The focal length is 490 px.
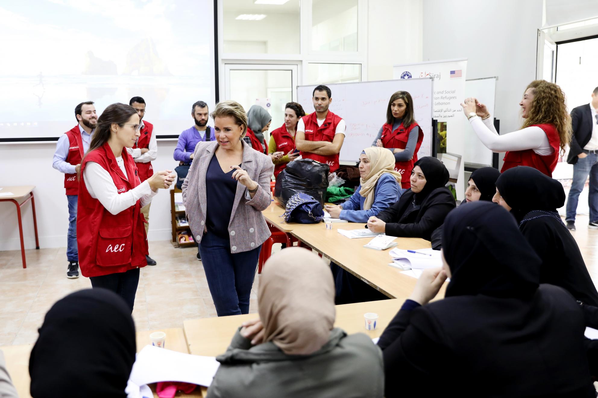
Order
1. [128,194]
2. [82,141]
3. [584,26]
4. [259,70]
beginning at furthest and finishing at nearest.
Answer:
1. [259,70]
2. [584,26]
3. [82,141]
4. [128,194]

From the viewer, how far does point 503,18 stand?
19.9 feet

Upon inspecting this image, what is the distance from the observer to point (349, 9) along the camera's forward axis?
23.4 ft

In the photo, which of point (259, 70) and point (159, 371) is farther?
point (259, 70)

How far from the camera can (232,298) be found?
2.58 meters

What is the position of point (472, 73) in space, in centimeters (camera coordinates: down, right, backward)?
(-169, 234, -663)

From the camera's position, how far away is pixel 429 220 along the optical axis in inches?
124

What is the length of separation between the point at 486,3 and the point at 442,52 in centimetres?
92

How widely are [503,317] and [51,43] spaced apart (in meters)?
6.09

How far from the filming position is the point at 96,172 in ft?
7.61

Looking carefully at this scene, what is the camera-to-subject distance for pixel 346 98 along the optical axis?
20.7 feet

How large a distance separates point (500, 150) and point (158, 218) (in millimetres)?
4423

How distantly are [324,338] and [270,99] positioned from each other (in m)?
6.16

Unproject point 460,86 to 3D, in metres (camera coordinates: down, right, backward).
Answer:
(-1.42, 2.03, -6.17)

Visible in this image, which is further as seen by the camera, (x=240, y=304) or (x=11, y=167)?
(x=11, y=167)

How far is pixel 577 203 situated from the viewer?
20.2 ft

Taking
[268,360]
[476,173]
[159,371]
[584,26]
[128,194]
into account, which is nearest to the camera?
[268,360]

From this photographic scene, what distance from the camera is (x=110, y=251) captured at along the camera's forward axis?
7.80 ft

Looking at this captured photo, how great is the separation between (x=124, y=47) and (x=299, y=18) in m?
2.41

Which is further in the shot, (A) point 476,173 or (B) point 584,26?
(B) point 584,26

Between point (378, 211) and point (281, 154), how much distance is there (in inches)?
65.4

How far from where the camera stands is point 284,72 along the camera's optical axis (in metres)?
6.97

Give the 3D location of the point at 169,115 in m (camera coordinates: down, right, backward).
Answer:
(-1.06, -1.65, -6.26)
